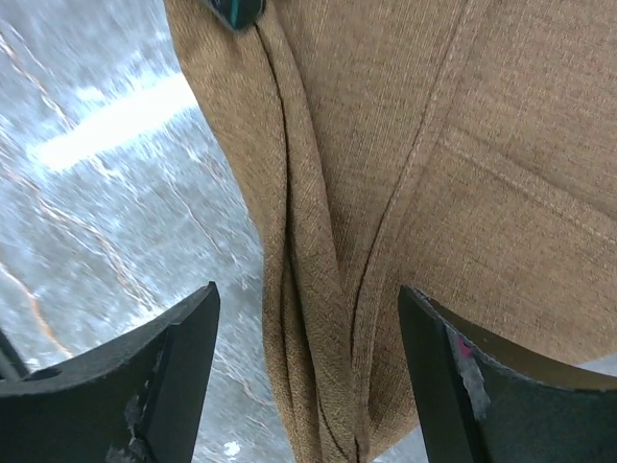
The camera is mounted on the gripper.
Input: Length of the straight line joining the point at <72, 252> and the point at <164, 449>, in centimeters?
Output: ~11.3 cm
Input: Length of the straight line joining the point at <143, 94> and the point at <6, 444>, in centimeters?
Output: ~14.3 cm
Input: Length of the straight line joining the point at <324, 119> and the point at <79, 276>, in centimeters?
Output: ~12.4 cm
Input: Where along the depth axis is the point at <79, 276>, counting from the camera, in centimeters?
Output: ~17.7 cm
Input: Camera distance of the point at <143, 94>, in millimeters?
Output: ~165 mm
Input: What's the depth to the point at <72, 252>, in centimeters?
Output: ~17.5 cm
